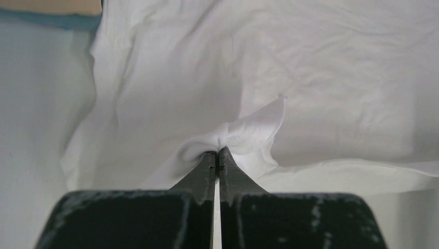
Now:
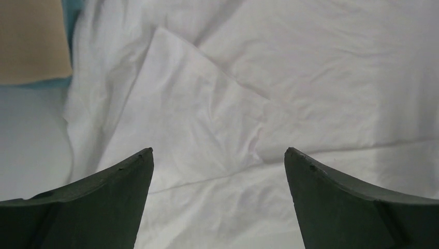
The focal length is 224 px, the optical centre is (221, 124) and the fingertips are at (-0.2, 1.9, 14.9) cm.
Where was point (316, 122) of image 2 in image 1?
[319, 90]
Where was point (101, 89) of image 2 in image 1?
[125, 39]
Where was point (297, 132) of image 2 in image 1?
[300, 98]
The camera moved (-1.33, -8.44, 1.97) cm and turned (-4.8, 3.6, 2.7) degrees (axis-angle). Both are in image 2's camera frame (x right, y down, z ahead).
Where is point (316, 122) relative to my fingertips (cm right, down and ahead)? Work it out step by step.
In image 1: (319, 90)
Lens distortion: small
Corrected for the turn = (319, 90) rotated by (4.8, -3.6, -2.7) degrees = (302, 67)
Parallax in y = 67 - 122 = -55 px
Pixels from centre = 67 - 124 = -57 px
Depth = (focal length · move down - pixels from centre · move ahead) / parallax = (224 · (-8.44) - (-57) · 1.97) / (-55) = (-1890.56 - (-112.29)) / (-55) = -1778.27 / (-55) = 32.3 cm
Right of the camera ≈ 13.9 cm
Down from the camera ≈ -0.3 cm
From the fingertips = (right, down, depth) - fingertips = (13.9, -0.3, 32.3) - (-0.2, 1.9, 14.9) = (14.1, -2.2, 17.4) cm
Is that point where the fingertips would close? no
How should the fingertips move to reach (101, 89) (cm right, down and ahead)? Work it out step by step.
In image 1: (125, 39)
Lens distortion: small
Corrected for the turn = (125, 39) rotated by (4.8, -3.6, -2.7) degrees = (99, 19)
Parallax in y = 19 - 89 = -70 px
Pixels from centre = 19 - 124 = -105 px
Depth = (focal length · move down - pixels from centre · move ahead) / parallax = (224 · (-8.44) - (-105) · 1.97) / (-70) = (-1890.56 - (-206.85)) / (-70) = -1683.71 / (-70) = 24.1 cm
Right of the camera = (x - centre x) · depth / focal length = (101 - 221) · 24.1 / 224 = -12.9 cm
Down from the camera = (y - centre y) · depth / focal length = (89 - 124) · 24.1 / 224 = -3.8 cm
From the fingertips = (right, down, depth) - fingertips = (-12.9, -3.8, 24.1) - (-0.2, 1.9, 14.9) = (-12.7, -5.7, 9.2) cm
Is that point where the fingertips would close? no
